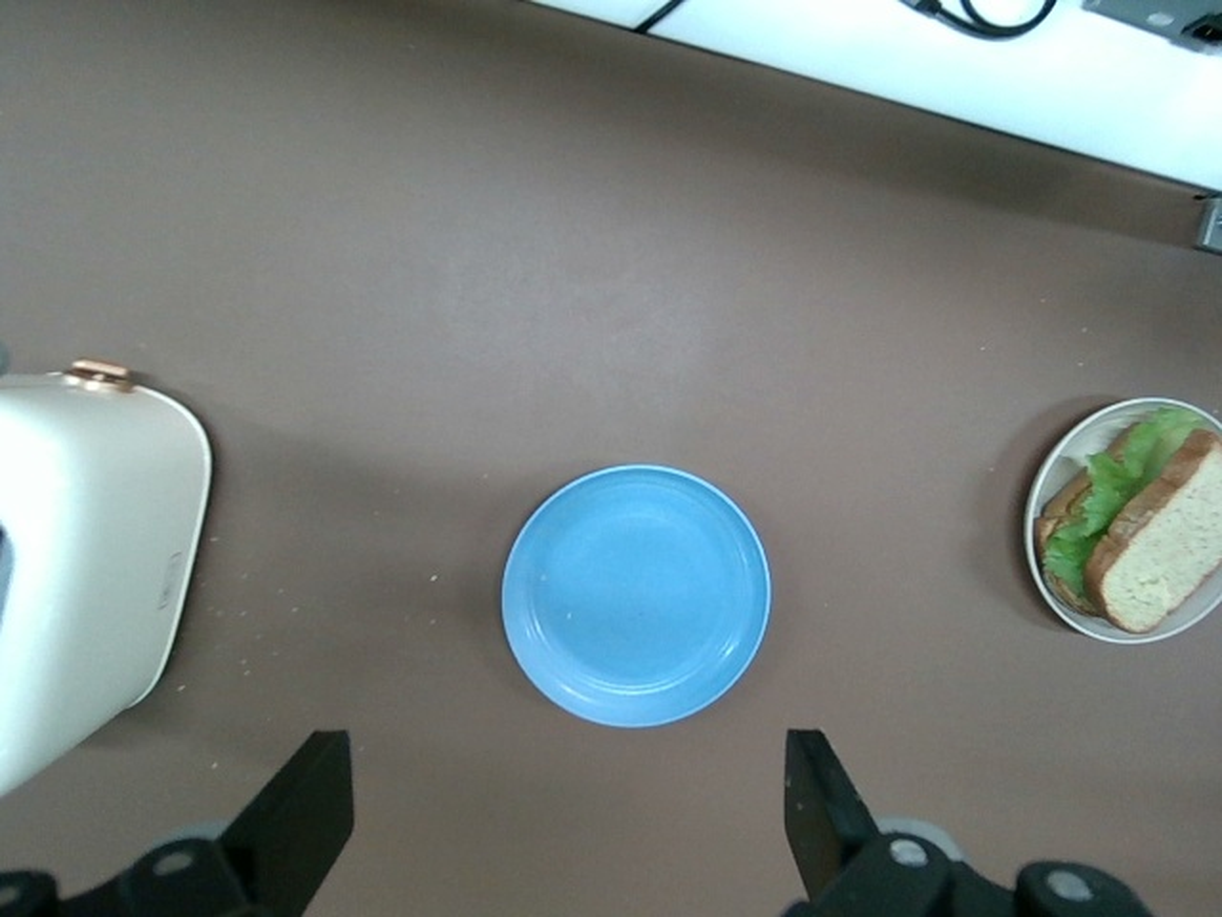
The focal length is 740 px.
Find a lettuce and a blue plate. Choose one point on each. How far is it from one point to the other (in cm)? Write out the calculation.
Lettuce: at (1117, 478), depth ≈ 56.0 cm
Blue plate: at (638, 587), depth ≈ 56.1 cm
Gap in the image plane ≈ 37.5 cm
Depth gap = 56.1 − 56.0 = 0.1 cm
Straight-line distance = √(gap in the image plane² + depth gap²) = √(37.5² + 0.1²) = 37.5 cm
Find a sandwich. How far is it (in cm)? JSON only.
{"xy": [1131, 533], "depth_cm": 54.0}
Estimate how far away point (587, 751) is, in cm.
57.6
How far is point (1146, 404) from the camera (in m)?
0.575
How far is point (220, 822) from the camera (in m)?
0.549
